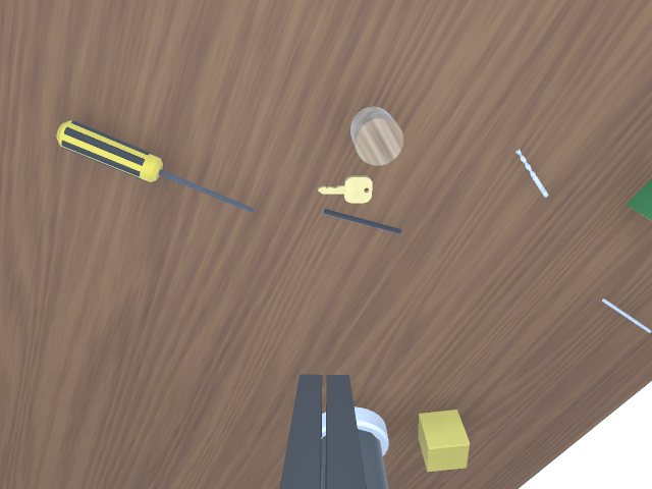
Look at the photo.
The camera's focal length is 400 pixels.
In the gripper's forward direction, the gap from the tips to the screwdriver at (123,157) measures 7.7 inches.
The side offset from the fingertips to the key works out to 0.8 inches right.
The end effector points straight at the cylinder after shifting 1.2 inches right and 0.5 inches up.
To point straight at the block at (443,440), the robot's hand shifts in its camera picture down.
Seen from the wrist camera, the driver bit at (626,315) is offset from the fingertips by 11.2 inches right.
For alignment with the driver bit at (362,221), the direction of travel is right.
Straight-line range from the fingertips to the drill bit at (533,174): 10.9 inches.
Relative to the gripper's fingertips, the spot at (453,47) is positioned 3.2 inches right, 2.5 inches up and 8.9 inches forward.
